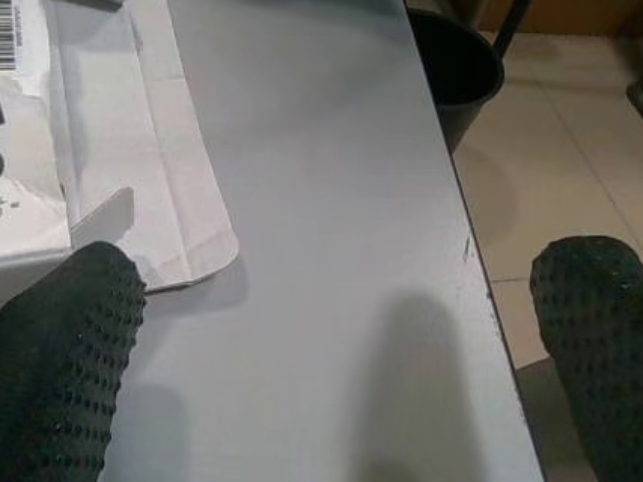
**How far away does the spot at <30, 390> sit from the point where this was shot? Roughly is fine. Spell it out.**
six centimetres

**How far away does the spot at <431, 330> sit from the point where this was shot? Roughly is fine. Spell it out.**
fourteen centimetres

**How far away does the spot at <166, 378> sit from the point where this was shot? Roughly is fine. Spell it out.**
twelve centimetres

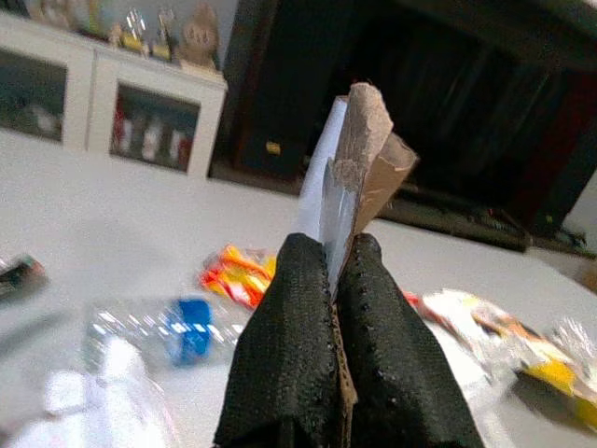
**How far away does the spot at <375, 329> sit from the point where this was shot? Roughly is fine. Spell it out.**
six centimetres

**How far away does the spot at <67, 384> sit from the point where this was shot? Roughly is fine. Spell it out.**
twenty-two centimetres

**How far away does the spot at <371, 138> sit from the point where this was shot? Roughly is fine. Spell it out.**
eight centimetres

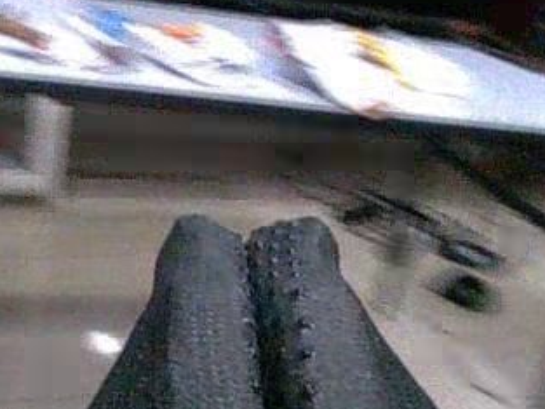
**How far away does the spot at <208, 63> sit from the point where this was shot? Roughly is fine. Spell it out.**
ninety-two centimetres

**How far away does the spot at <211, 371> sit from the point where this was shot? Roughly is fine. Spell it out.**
six centimetres

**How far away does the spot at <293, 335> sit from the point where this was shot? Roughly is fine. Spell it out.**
seven centimetres

